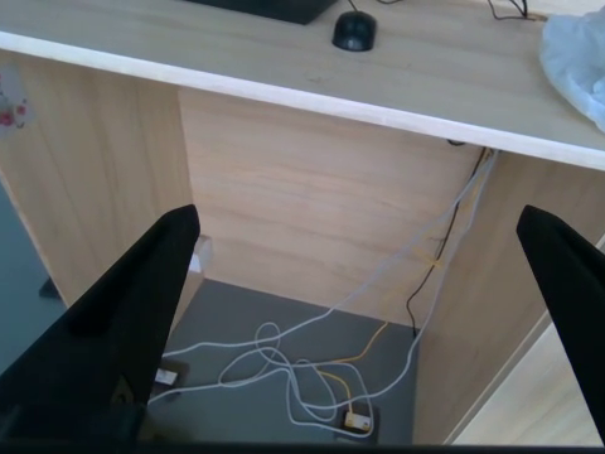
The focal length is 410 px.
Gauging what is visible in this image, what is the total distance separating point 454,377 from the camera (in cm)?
80.5

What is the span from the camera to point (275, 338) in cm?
121.3

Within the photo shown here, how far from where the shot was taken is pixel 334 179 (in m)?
0.98

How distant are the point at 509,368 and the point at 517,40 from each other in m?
0.46

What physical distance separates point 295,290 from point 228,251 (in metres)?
0.24

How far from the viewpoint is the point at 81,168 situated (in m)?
0.69

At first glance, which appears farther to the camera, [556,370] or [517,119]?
[556,370]

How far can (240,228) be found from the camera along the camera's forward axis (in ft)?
3.81

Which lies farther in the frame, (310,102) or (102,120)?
(102,120)

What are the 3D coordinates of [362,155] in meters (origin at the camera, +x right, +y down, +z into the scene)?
(0.134, -0.158, 0.917)

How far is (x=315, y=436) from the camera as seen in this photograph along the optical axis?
1042 millimetres

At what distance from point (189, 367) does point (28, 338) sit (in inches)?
19.33

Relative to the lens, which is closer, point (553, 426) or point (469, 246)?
point (553, 426)

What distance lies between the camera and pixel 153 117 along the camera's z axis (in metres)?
0.85

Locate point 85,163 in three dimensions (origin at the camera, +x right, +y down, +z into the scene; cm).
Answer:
(-35.3, -10.3, 69.7)

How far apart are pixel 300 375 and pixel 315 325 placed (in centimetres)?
15.8

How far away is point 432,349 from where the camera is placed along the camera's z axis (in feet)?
3.36
